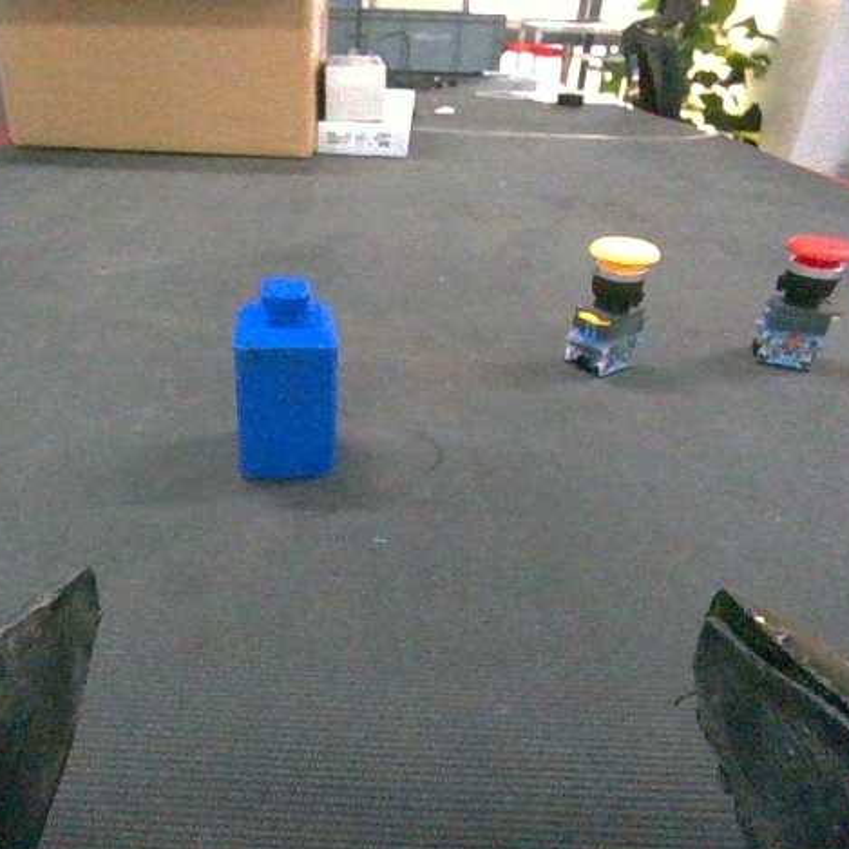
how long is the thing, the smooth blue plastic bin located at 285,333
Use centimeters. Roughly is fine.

9

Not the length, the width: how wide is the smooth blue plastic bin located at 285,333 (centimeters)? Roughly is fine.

5

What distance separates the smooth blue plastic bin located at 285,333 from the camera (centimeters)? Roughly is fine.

33

